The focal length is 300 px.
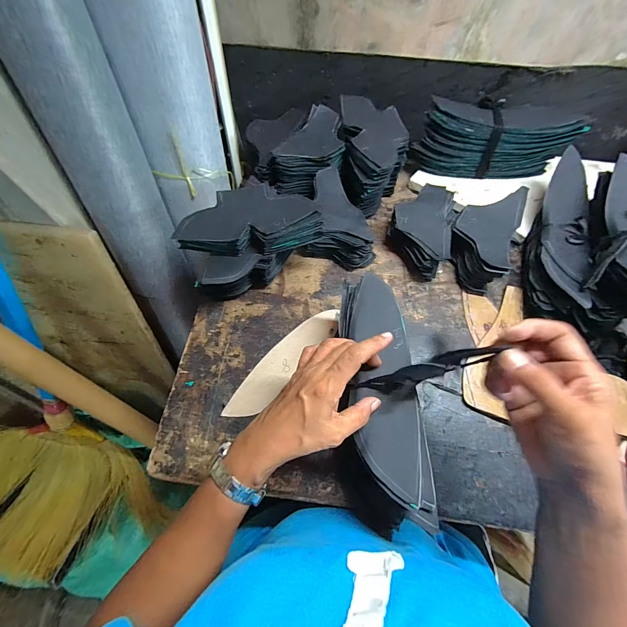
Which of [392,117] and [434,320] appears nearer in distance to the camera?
[434,320]

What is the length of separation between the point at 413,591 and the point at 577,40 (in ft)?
2.459

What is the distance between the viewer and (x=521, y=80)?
498mm

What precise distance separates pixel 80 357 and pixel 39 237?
35.1cm

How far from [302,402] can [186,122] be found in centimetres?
40.8

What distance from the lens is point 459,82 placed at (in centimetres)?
52.1

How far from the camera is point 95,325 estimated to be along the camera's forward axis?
583 millimetres

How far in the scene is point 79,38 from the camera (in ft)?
1.066

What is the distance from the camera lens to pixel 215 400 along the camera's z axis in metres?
0.400

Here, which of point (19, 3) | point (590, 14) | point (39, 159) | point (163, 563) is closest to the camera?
point (163, 563)

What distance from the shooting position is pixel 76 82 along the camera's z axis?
1.099 ft

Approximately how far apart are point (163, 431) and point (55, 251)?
315 mm

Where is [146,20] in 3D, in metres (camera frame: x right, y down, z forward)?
(-0.187, -0.330, 0.336)

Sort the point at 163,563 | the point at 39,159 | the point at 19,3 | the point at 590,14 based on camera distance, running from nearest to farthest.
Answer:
1. the point at 163,563
2. the point at 19,3
3. the point at 39,159
4. the point at 590,14

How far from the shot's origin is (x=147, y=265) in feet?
1.690

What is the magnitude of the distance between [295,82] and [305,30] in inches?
3.19

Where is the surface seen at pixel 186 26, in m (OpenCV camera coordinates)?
(-0.151, -0.342, 0.356)

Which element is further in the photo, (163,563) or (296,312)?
(296,312)

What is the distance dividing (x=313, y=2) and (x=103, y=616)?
786mm

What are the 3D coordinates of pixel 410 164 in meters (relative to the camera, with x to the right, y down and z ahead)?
(0.196, -0.301, 0.604)

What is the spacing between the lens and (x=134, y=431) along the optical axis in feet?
1.965

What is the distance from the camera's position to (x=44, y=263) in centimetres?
46.1

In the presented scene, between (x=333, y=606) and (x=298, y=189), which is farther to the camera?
(x=298, y=189)
